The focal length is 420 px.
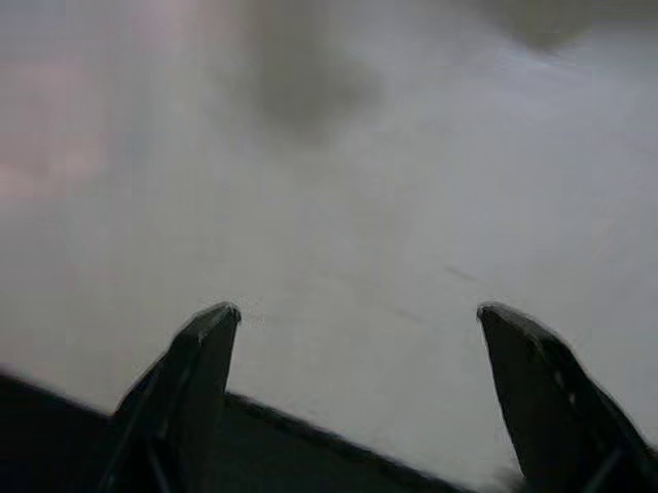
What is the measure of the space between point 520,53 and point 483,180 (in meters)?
0.10

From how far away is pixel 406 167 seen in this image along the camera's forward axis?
371 mm

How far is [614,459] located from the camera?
6.7cm

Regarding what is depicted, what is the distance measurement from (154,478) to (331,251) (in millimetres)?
380

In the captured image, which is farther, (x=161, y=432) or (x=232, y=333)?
(x=232, y=333)

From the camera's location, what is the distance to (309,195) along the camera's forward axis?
1.368 feet

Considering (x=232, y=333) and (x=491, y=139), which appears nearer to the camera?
(x=232, y=333)

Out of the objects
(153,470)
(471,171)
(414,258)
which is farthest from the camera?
(414,258)

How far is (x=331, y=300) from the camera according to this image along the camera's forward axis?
0.47 meters

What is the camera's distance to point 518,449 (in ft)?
0.30

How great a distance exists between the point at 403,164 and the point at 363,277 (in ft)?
0.44

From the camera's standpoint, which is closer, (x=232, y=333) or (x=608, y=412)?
(x=608, y=412)

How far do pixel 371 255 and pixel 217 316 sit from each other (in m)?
0.34

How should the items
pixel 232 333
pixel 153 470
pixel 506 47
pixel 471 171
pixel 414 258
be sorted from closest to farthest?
pixel 153 470
pixel 232 333
pixel 506 47
pixel 471 171
pixel 414 258

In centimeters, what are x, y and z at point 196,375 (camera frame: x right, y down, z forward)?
(-2.6, 2.5, 7.9)

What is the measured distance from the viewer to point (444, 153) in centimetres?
35.4

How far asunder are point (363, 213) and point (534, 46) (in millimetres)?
193

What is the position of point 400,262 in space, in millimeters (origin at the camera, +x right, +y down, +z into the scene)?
(68, 18, 423)

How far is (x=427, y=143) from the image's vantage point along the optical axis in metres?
0.35

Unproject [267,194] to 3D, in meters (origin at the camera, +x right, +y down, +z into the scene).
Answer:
(-0.067, -0.052, 0.433)

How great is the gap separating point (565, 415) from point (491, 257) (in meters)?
0.33

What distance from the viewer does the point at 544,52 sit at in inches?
11.62

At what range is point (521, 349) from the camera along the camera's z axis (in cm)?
9.0
